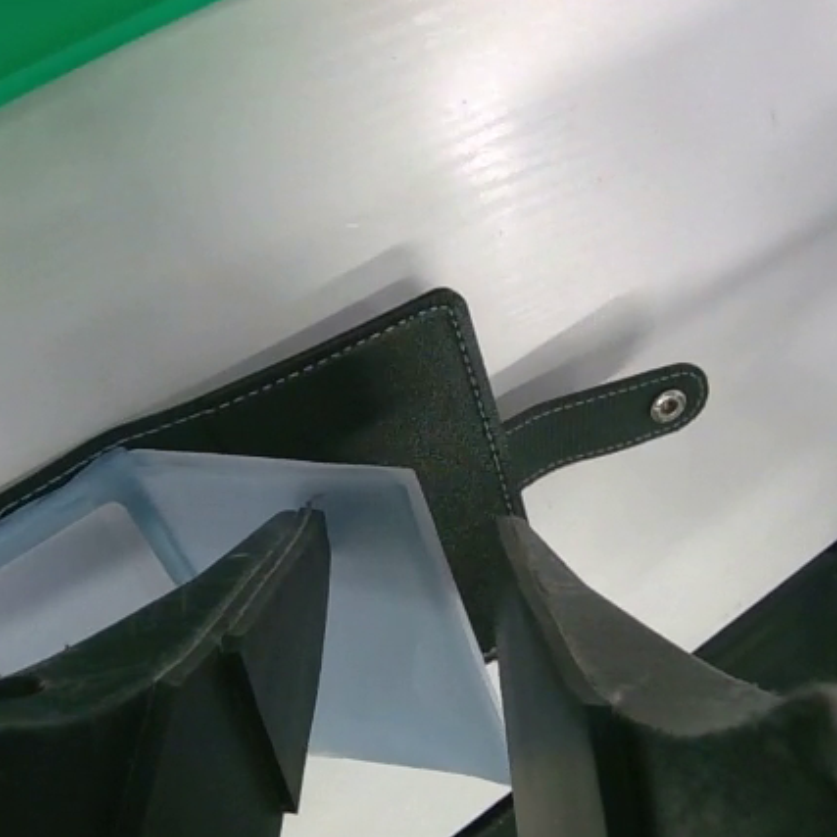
Taken left-right from the claw, the small metal stud at (673, 400) is located 7.0 centimetres right.
The TCP must translate sideways to align with the card holder at (371, 400), by 0.9 centimetres left.
The remaining forward travel before the fingers are even with the card holder at (371, 400) is 3.8 centimetres.
